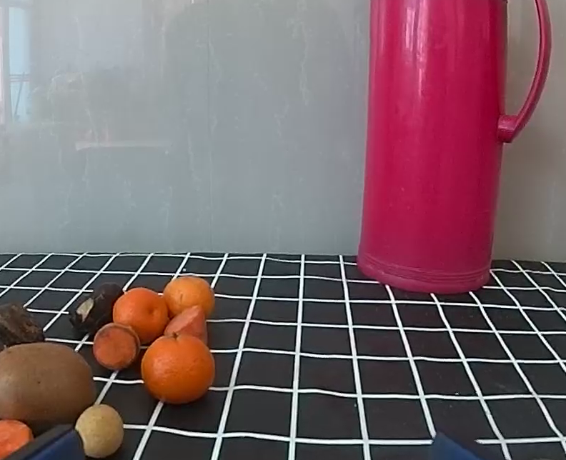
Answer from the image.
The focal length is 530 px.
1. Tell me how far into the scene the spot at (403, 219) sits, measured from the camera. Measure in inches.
~18.3 in
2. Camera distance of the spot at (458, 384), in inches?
~12.5 in
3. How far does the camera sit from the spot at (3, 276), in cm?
~48.2 cm
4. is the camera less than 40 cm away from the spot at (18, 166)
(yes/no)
no
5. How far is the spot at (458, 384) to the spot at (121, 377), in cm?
~21.5 cm
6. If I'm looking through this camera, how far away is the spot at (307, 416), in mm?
~284 mm
